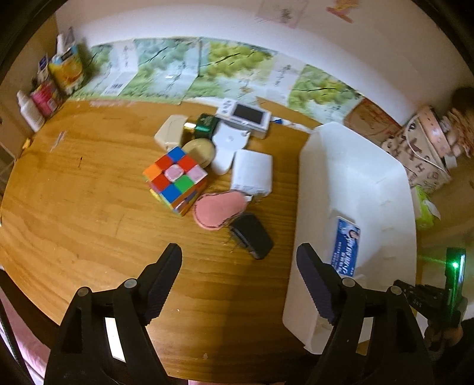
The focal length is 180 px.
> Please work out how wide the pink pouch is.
1.7 inches
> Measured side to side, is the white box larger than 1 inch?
yes
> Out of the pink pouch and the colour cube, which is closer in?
the colour cube
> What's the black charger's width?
1.5 inches
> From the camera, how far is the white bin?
12.6 inches
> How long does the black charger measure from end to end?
2.5 inches
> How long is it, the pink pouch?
2.8 inches
